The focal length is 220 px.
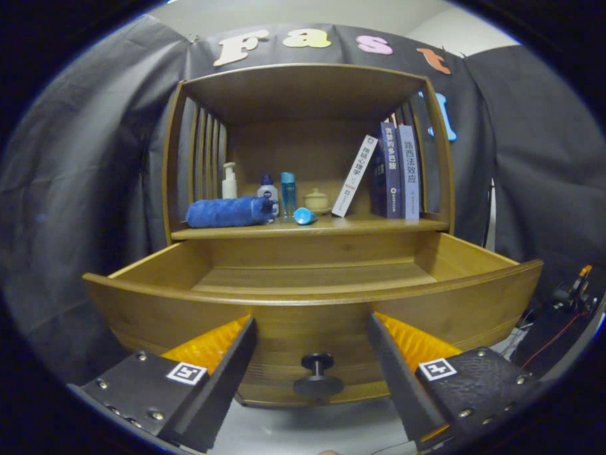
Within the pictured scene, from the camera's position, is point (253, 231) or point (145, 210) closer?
point (253, 231)

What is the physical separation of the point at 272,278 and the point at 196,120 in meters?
0.458

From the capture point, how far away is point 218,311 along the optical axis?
0.473 feet

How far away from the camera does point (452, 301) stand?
0.457 feet

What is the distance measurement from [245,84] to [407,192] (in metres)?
0.462

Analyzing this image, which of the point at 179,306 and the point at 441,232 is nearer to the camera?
the point at 179,306

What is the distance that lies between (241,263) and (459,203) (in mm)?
888

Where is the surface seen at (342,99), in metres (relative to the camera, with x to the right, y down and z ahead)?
(0.101, -0.400, 0.483)

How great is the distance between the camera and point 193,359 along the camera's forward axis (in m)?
0.079

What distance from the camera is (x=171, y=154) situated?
342 mm

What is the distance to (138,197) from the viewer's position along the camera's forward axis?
637mm

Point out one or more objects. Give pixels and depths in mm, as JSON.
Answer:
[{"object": "slim blue bottle", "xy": [287, 192], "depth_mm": 603}, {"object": "brown wooden cabinet", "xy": [308, 155], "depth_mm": 677}, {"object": "small cream lidded jar", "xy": [316, 200], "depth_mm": 580}, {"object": "rolled blue cloth", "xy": [229, 211], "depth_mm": 399}, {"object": "white pump bottle", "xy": [229, 182], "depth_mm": 582}, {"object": "countertop", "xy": [348, 225], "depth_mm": 379}]

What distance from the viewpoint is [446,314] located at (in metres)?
0.141

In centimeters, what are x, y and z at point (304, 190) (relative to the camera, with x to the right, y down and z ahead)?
(0.6, -13.8, 69.0)

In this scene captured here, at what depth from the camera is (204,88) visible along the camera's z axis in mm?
353

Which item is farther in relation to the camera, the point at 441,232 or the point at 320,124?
the point at 320,124

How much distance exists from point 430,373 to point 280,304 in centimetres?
10.9

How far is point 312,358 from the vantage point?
142mm
